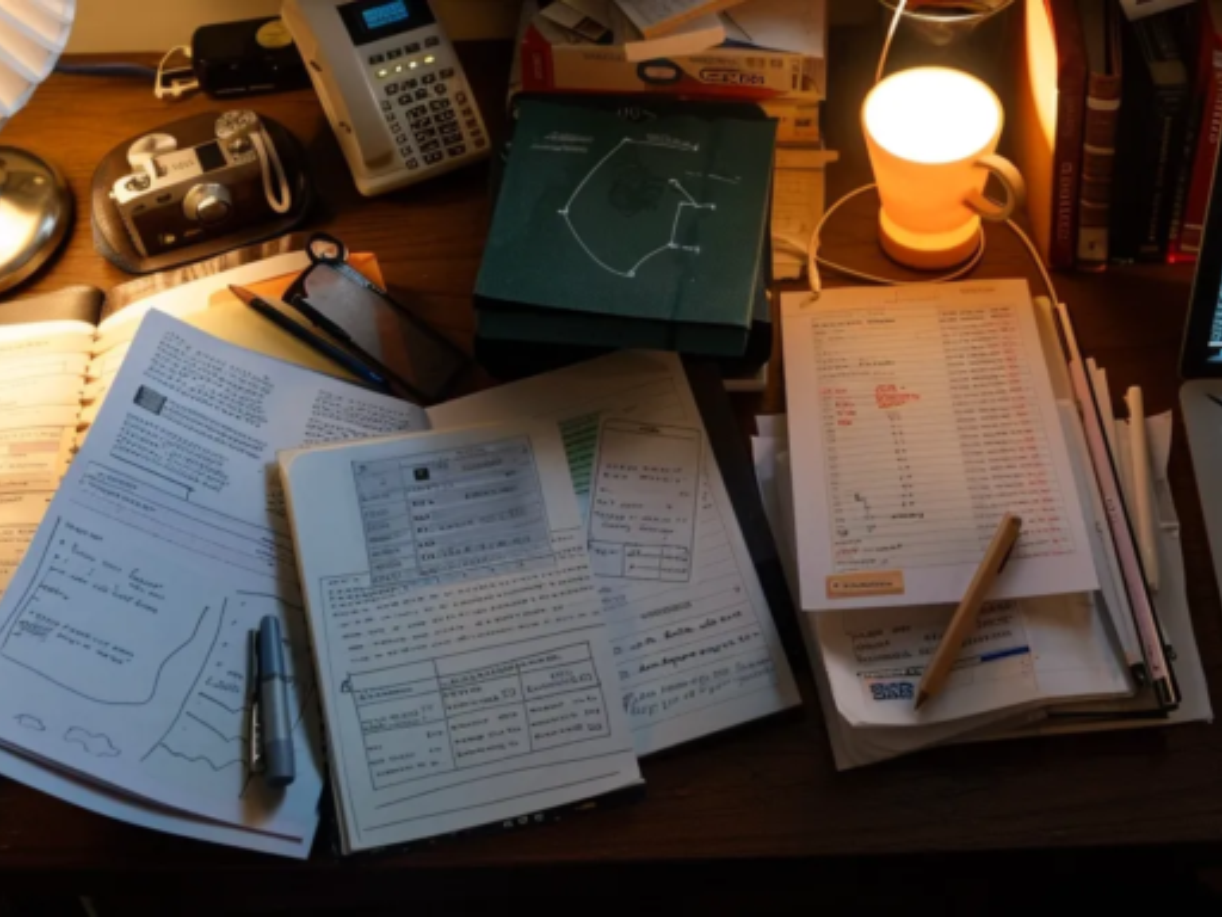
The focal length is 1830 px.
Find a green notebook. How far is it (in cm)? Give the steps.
Pixel: (628, 225)
Endpoints: (478, 275), (772, 185)
Size in the image = √((772 - 478)² + (275 - 185)²) = 307 px
Actual size ≈ 19.1 cm
Distance = focal length · actual size / size in the image = 1830 · 19.1 / 307 = 113.9 cm
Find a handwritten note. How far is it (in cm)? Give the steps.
Pixel: (165, 588)
Endpoints: (101, 784), (237, 347)
Size in the image = √((237 - 101)² + (784 - 347)²) = 458 px
Actual size ≈ 25.4 cm
Distance = focal length · actual size / size in the image = 1830 · 25.4 / 458 = 101.5 cm
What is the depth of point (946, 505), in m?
1.103
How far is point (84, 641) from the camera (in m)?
0.991
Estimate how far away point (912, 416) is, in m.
1.146
